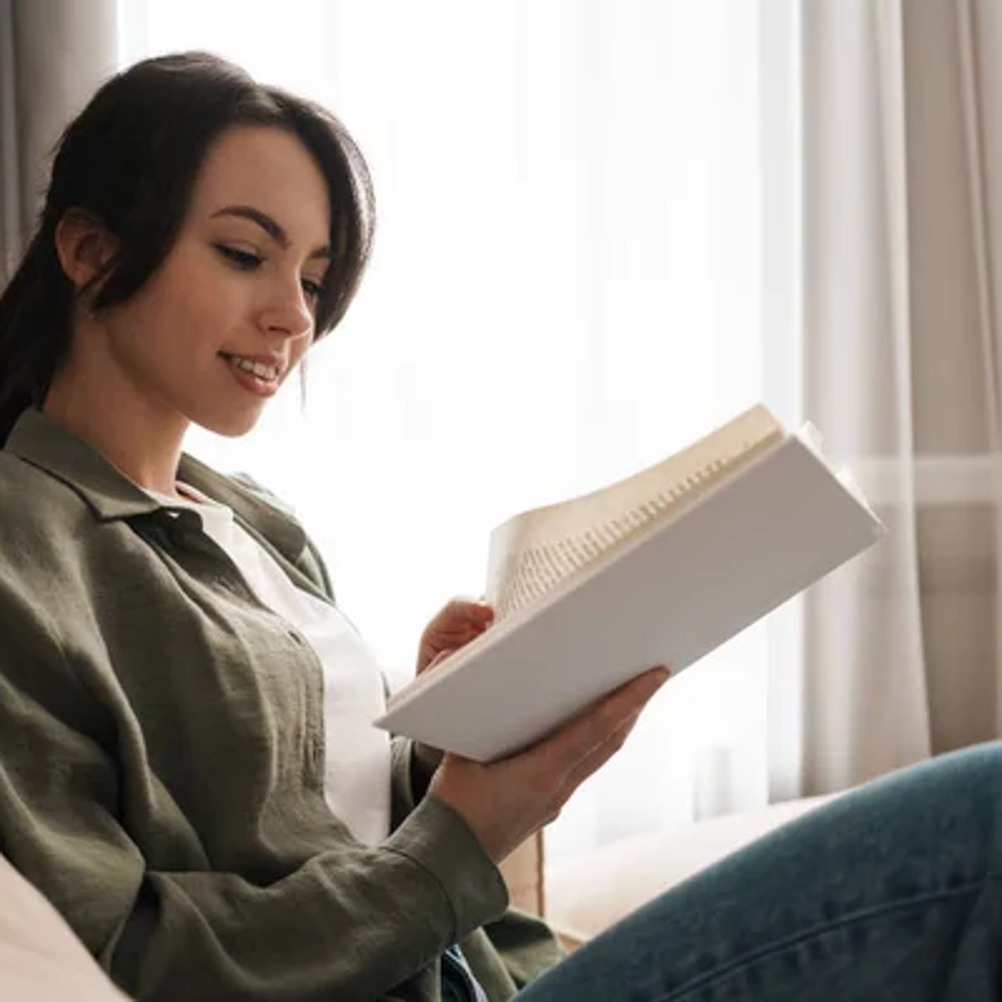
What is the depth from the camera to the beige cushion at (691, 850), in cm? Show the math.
Edge pixels: (561, 942), (815, 798)
Physical size across the line of sight ≈ 29.2 cm
Size in pixels = √((815 − 561)² + (942 − 798)²) = 292 px
Focal length ≈ 1450 px
Distance from the camera = focal length × physical size ÷ size in pixels = 1450 × 29.2 ÷ 292 = 145.0 cm
